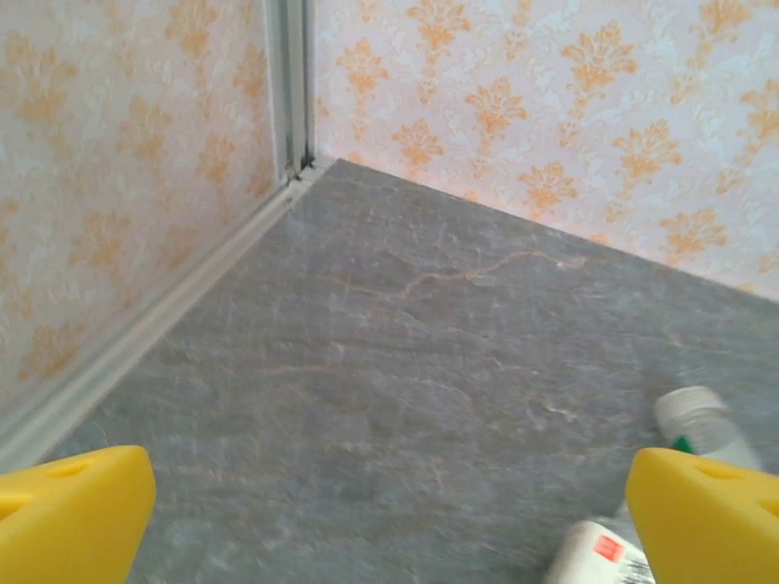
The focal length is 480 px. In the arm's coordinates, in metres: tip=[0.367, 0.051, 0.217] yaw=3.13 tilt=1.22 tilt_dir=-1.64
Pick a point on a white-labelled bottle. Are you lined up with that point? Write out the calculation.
White-labelled bottle: pixel (597, 554)
Where the gripper would land if it went straight down: below the image
Offset right in the image ≈ 0.126 m
Offset up in the image ≈ 0.031 m
Image right, in the arm's axes = (cos(yaw), sin(yaw)) = (cos(3.13), sin(3.13)) = (-1.000, 0.012)
Image up, in the arm's axes = (-sin(yaw), cos(yaw)) = (-0.012, -1.000)
Move = offset right × image right + offset up × image up = 0.126 × (-1.000, 0.012) + 0.031 × (-0.012, -1.000) = (-0.126, -0.029) m
New position = tip + move = (0.367, 0.051) + (-0.126, -0.029) = (0.241, 0.022) m
Length of the move = √((-0.126)² + (-0.029)²) = 0.129 m
Lined up (within 0.02 m)? 0.129 ≥ 0.02, so no
